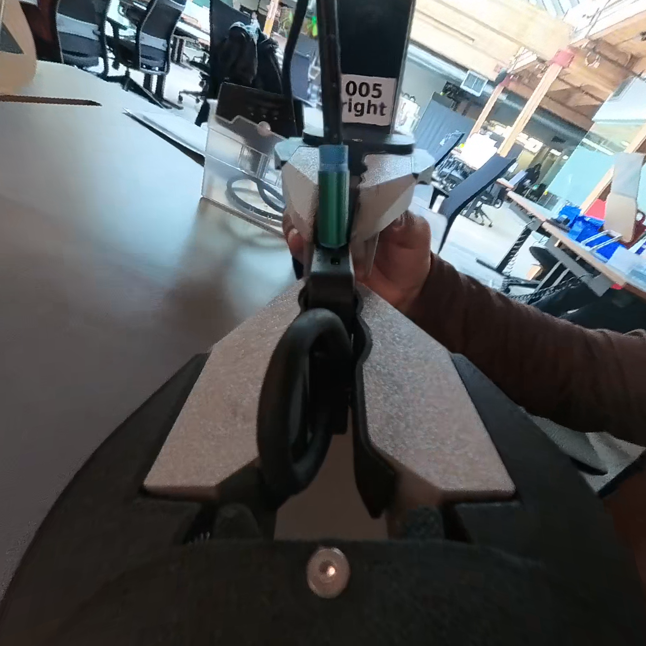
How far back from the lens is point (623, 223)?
Its depth is about 200.4 cm.
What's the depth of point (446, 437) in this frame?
Point (446, 437) sits about 7.3 cm away.
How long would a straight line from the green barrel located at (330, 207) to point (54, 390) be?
The distance is about 16.0 cm.
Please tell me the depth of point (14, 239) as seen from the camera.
25.4 cm or so.
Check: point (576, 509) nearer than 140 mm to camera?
Yes
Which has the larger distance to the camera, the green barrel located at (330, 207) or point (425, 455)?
The green barrel located at (330, 207) is the more distant one.
